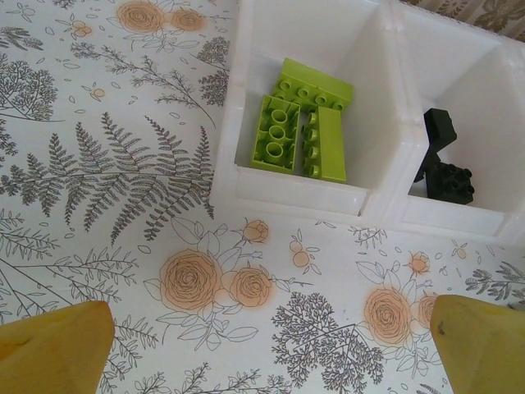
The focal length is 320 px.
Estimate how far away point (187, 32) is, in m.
0.295
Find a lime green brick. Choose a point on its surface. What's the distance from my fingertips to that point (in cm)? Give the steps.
Where the fingertips would meet: at (271, 314), depth ≈ 9.4 cm
Lime green brick: at (277, 130), depth ≈ 25.1 cm
Forward = object depth - fingertip depth = 25.1 - 9.4 = 15.7 cm
Right of the fingertips ≈ 0.8 cm
Down from the fingertips ≈ -8.7 cm
Distance = √(forward² + right² + down²) = √(15.7² + 0.8² + (-8.7)²) = 18.0 cm
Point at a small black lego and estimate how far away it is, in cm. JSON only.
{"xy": [449, 185], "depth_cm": 27.3}
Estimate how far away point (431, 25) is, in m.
0.268
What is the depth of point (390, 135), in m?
0.213
